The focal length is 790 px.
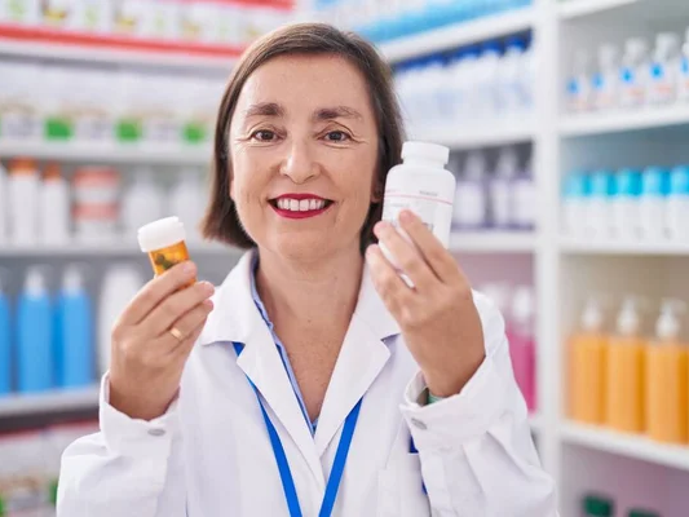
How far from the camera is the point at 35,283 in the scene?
291 cm

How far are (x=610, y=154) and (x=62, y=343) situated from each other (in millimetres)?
2113

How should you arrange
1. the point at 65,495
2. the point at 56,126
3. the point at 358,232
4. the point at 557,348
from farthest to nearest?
1. the point at 56,126
2. the point at 557,348
3. the point at 358,232
4. the point at 65,495

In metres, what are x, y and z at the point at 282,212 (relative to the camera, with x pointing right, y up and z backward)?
(-0.11, 0.08, -1.33)

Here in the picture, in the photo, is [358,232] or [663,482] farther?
[663,482]

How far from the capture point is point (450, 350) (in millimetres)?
1152

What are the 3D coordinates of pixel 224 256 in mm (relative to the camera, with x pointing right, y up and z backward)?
(-566, 9, -3698)

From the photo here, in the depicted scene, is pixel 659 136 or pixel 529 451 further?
pixel 659 136

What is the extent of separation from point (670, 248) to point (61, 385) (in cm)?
223

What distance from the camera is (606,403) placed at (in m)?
2.46

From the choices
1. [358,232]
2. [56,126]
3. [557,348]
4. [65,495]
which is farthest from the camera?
[56,126]

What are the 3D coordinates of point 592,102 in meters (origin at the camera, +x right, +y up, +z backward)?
(0.77, 0.49, -2.47)

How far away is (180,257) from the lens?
3.80 feet

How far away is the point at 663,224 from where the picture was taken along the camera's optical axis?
7.42 feet

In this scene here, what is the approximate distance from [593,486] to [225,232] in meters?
1.66

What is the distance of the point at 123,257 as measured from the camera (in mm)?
3475

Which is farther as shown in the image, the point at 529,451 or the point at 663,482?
the point at 663,482

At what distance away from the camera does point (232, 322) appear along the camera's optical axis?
4.83 feet

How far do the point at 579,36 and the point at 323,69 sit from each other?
1.48m

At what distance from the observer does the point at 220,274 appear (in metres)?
3.63

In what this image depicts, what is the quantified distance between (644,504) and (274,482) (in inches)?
73.9

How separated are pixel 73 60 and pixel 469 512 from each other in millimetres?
2801

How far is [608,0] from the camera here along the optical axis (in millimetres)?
2314
